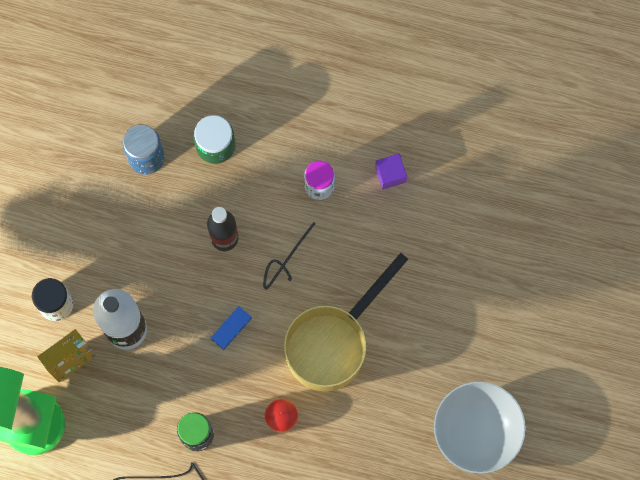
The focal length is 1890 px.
> Could you work out the distance between the jar seen at 143,149 and the can seen at 52,299?
0.37 metres
> Could you work out the distance between the bowl seen at 479,427 and the surface at 259,347?
0.49 metres
> Could you work out the distance between the surface at 328,341 and the bottle seen at 222,229?
0.34 metres
> Could you work out the distance between the surface at 329,115 and the surface at 367,367?
0.56 metres
> Could you work out the distance between the surface at 478,130 and the surface at 337,385?
0.65 metres
> the depth at the can seen at 52,299?
3.92 metres
> From where this photo was taken, how far away is the jar seen at 143,149?
3.96 metres
> What's the depth of the bottle seen at 222,229 in this frame?
3.89 metres
